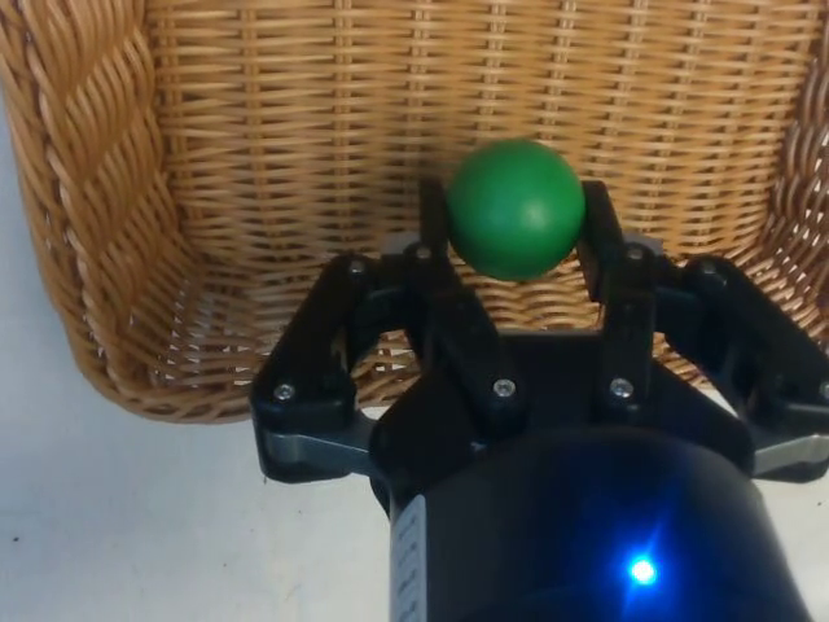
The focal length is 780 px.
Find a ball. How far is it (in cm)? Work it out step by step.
Pixel: (513, 195)
Edges: (511, 140), (522, 280)
Apparent size = √((522 - 511)² + (280 - 140)²) = 140 px
True size ≈ 3.6 cm
Distance = focal length · true size / apparent size = 780 · 3.6 / 140 = 20.1 cm
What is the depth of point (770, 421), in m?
0.15
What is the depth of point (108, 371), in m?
0.25
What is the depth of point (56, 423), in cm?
33.7
